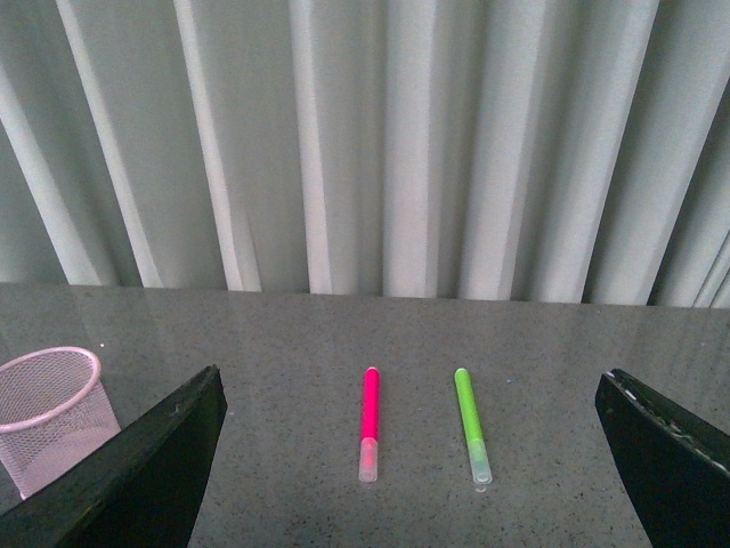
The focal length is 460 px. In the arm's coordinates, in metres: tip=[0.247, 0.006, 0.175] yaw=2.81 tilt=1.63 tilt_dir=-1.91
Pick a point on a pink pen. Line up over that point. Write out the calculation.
Pink pen: pixel (371, 383)
Where the gripper would land: below the picture
Offset right in the picture: about -0.009 m
Offset up in the picture: about 0.293 m
Picture right, in the arm's axes = (cos(yaw), sin(yaw)) = (cos(2.81), sin(2.81)) = (-0.946, 0.326)
Picture up, in the arm's axes = (-sin(yaw), cos(yaw)) = (-0.326, -0.946)
Move = offset right * picture right + offset up * picture up = -0.009 * (-0.946, 0.326) + 0.293 * (-0.326, -0.946) = (-0.087, -0.280) m
Target = tip + move = (0.247, 0.006) + (-0.087, -0.280) = (0.160, -0.274) m
Length of the move = sqrt((-0.087)^2 + (-0.280)^2) = 0.293 m
Lined up to begin with (within 0.02 m)? 0.293 >= 0.02, so no
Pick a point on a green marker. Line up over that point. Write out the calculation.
Green marker: pixel (470, 417)
Where the gripper would land: below the picture
Offset right in the picture: about 0.085 m
Offset up in the picture: about 0.246 m
Picture right, in the arm's axes = (cos(yaw), sin(yaw)) = (cos(2.81), sin(2.81)) = (-0.946, 0.326)
Picture up, in the arm's axes = (-sin(yaw), cos(yaw)) = (-0.326, -0.946)
Move = offset right * picture right + offset up * picture up = 0.085 * (-0.946, 0.326) + 0.246 * (-0.326, -0.946) = (-0.161, -0.205) m
Target = tip + move = (0.247, 0.006) + (-0.161, -0.205) = (0.086, -0.199) m
Length of the move = sqrt((-0.161)^2 + (-0.205)^2) = 0.261 m
Lined up to begin with (within 0.02 m)? 0.261 >= 0.02, so no
